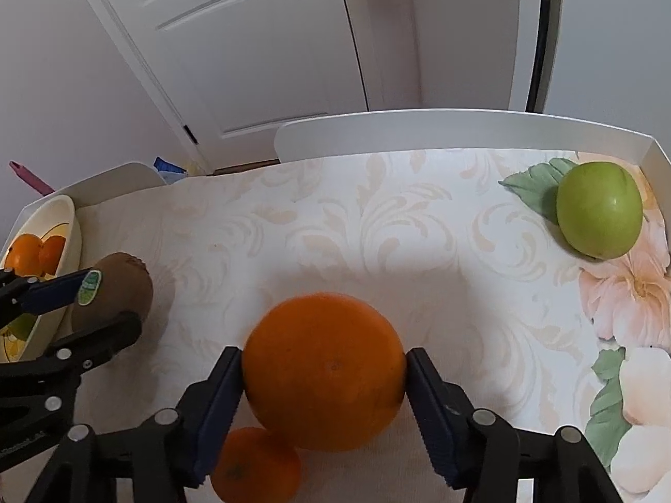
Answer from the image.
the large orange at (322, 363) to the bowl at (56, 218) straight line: 34cm
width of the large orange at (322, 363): 6cm
